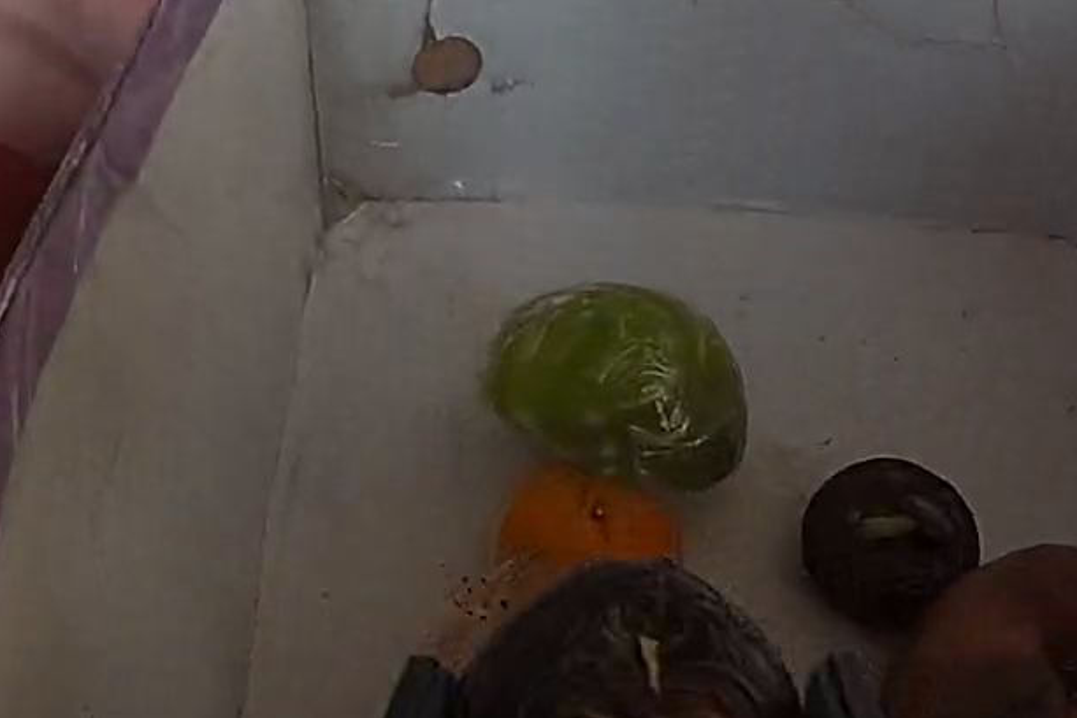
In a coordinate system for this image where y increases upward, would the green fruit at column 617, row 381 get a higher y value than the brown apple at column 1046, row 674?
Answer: yes
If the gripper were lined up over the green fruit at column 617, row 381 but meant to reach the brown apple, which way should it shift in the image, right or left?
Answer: right
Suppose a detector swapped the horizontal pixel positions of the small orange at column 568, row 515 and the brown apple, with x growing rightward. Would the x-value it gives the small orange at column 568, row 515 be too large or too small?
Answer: too large
